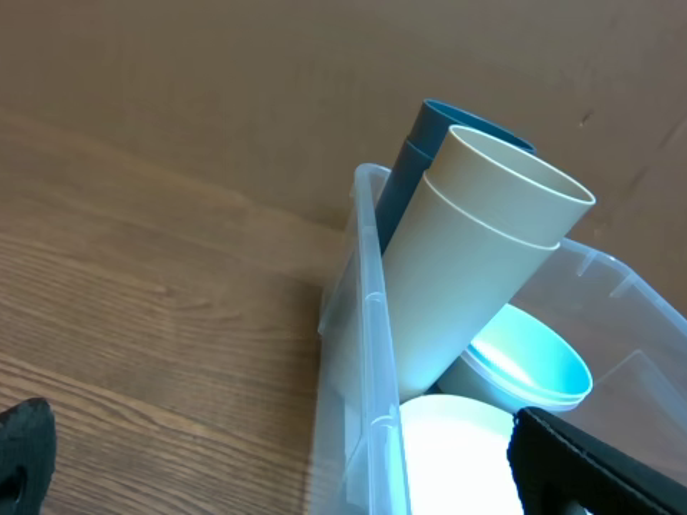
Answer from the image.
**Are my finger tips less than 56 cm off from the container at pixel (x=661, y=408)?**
Yep

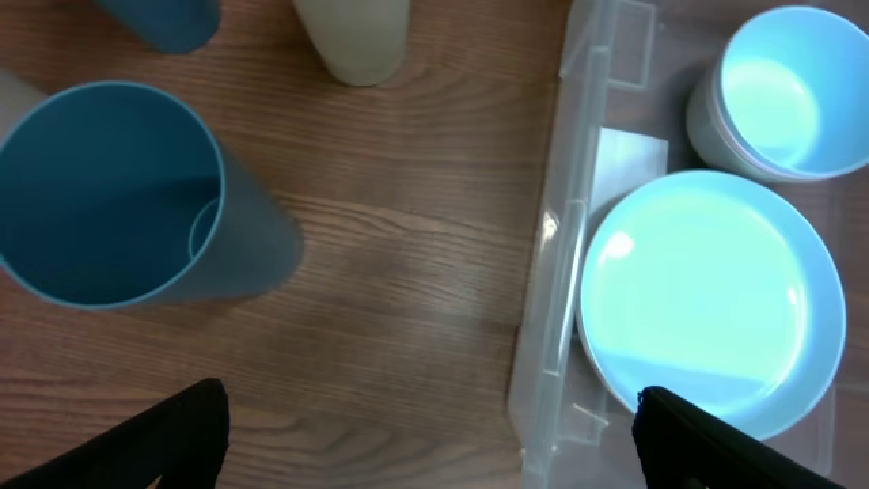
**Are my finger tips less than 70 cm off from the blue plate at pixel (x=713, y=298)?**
Yep

